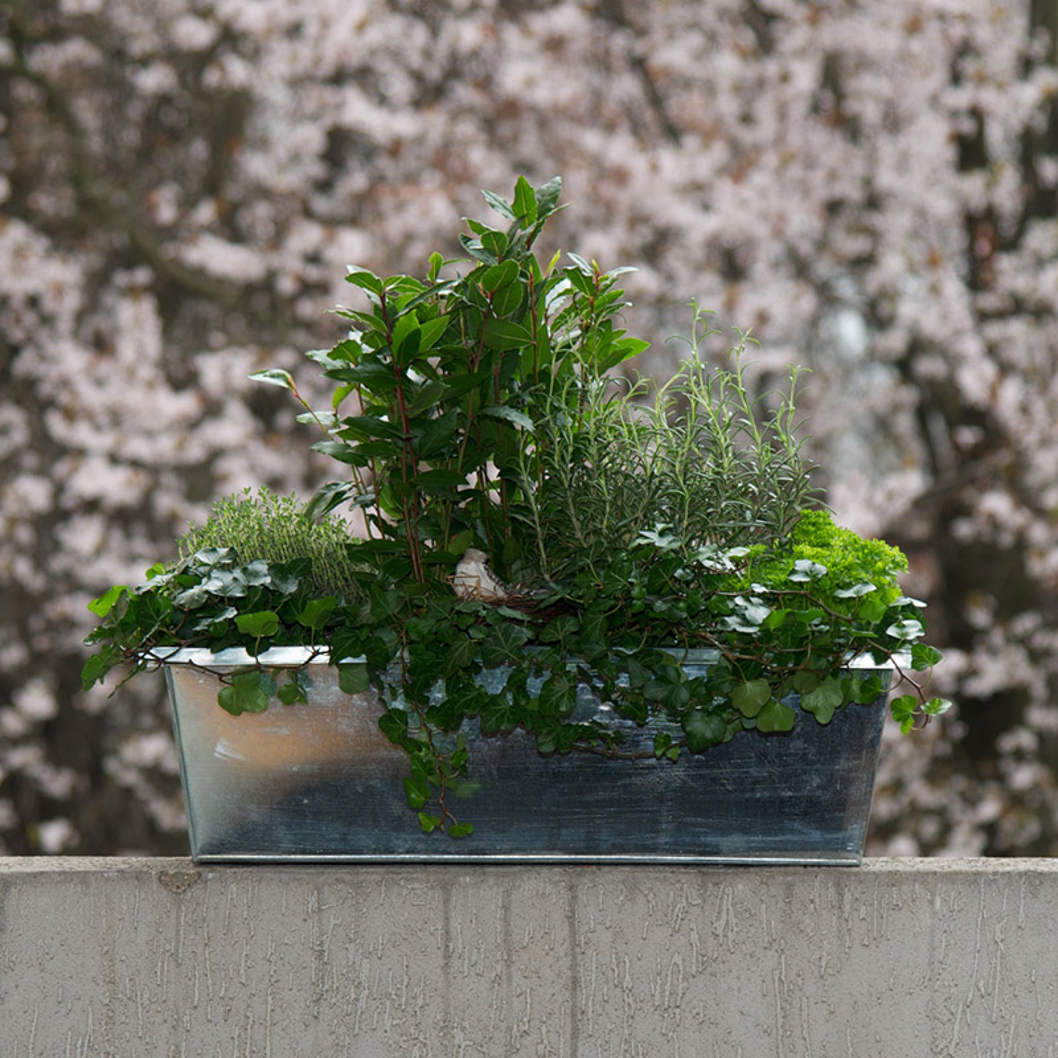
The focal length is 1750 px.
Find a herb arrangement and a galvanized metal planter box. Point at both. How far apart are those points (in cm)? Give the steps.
Herb arrangement: at (546, 529), depth ≈ 142.3 cm
Galvanized metal planter box: at (520, 787), depth ≈ 139.4 cm
Difference across the image ≈ 20.6 cm
Depth difference = 142.3 - 139.4 = 2.9 cm
Straight-line distance = √(difference across the image² + depth difference²) = √(20.6² + 2.9²) = 20.8 cm
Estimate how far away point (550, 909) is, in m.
1.374
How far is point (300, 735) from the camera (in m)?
1.402
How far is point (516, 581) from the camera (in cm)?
143.4
